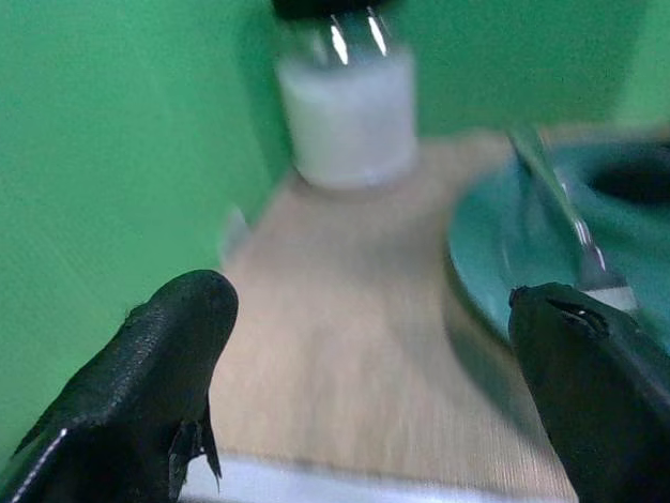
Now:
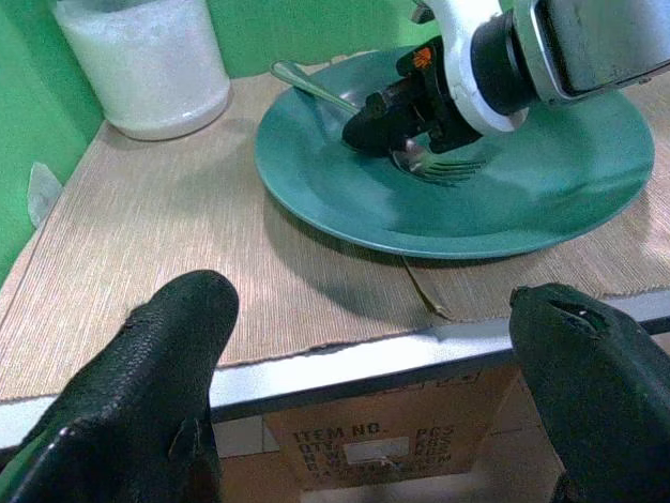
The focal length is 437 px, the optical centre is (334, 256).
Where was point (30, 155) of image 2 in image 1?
[228, 197]
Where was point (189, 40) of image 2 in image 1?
[391, 102]
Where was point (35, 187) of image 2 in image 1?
[227, 228]
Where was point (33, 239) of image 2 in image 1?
hidden
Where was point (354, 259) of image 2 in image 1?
hidden
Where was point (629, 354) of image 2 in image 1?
on the gripper
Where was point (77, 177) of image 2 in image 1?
[260, 219]
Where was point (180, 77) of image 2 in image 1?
[374, 137]
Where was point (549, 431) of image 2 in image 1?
on the gripper
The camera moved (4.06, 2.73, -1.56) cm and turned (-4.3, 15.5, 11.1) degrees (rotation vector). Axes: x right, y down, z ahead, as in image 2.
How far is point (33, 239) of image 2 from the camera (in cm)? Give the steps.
In image 1: hidden, so can't triangulate
Depth by eye ≈ 28.2 cm
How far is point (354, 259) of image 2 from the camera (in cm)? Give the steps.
In image 1: hidden, so can't triangulate
Depth by eye ≈ 24.4 cm
